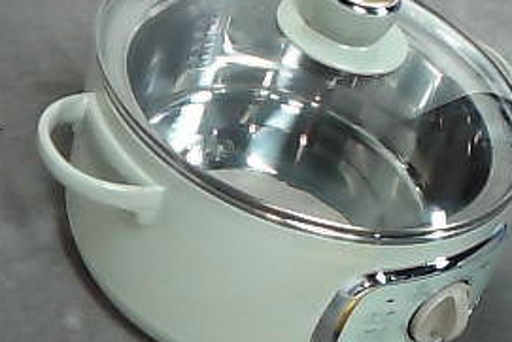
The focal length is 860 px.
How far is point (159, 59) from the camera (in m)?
0.48
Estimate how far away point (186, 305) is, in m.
0.42
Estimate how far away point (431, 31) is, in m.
0.53
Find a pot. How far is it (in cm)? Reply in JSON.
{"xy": [295, 169], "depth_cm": 57.8}
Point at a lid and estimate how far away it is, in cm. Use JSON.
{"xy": [395, 131], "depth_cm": 55.5}
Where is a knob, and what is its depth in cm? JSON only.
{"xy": [441, 318], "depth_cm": 42.7}
